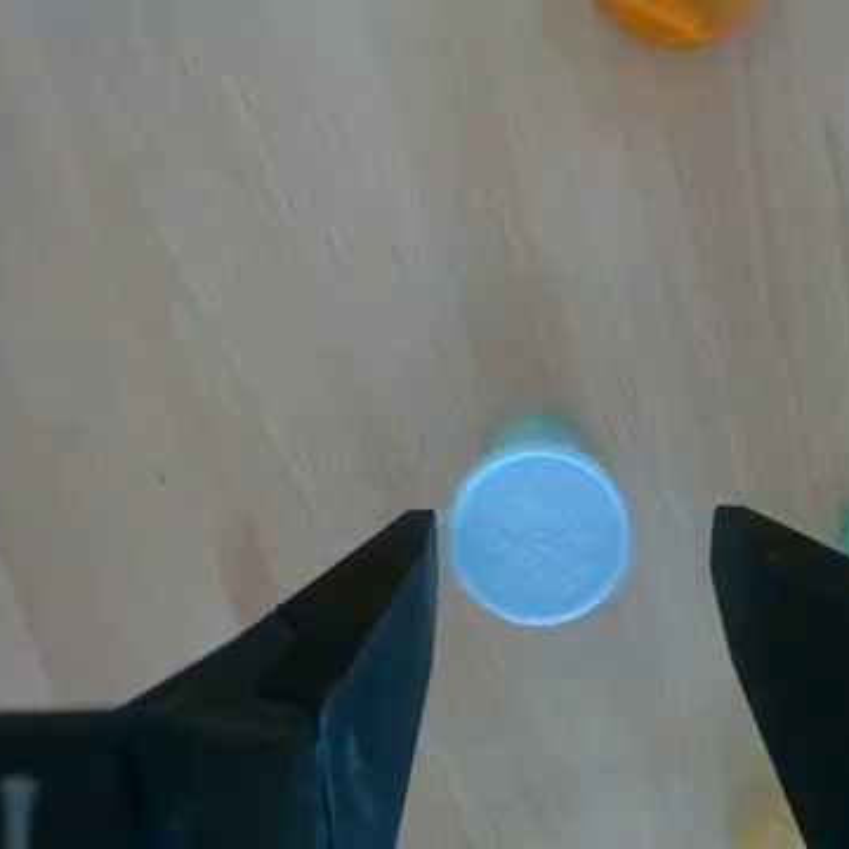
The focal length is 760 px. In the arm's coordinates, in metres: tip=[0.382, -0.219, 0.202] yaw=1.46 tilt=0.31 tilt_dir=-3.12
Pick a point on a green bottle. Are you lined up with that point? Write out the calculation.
Green bottle: at (541, 531)
Where the gripper would land: (570, 545)
Offset right in the image ≈ -0.004 m
Offset up in the image ≈ 0.002 m
Image right, in the arm's axes = (cos(yaw), sin(yaw)) = (cos(1.46), sin(1.46)) = (0.111, 0.994)
Image up, in the arm's axes = (-sin(yaw), cos(yaw)) = (-0.994, 0.111)
Move = offset right × image right + offset up × image up = -0.004 × (0.111, 0.994) + 0.002 × (-0.994, 0.111) = (-0.002, -0.004) m
Target = tip + move = (0.382, -0.219) + (-0.002, -0.004) = (0.380, -0.223) m
Distance to move = √((-0.002)² + (-0.004)²) = 0.004 m
Lined up (within 0.02 m)? 0.004 < 0.02, so yes
